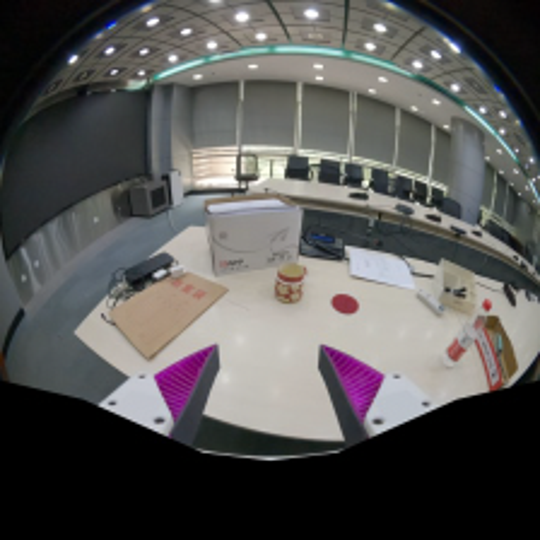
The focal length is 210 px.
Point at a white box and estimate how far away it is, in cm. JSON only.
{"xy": [251, 235], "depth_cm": 67.6}
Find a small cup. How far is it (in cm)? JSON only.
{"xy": [290, 283], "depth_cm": 58.2}
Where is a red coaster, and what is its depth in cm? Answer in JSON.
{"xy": [345, 304], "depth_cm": 62.0}
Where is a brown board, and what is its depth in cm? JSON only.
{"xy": [167, 309], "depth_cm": 55.7}
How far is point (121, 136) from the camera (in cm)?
236.6
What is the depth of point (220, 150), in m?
4.396
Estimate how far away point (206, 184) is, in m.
4.845
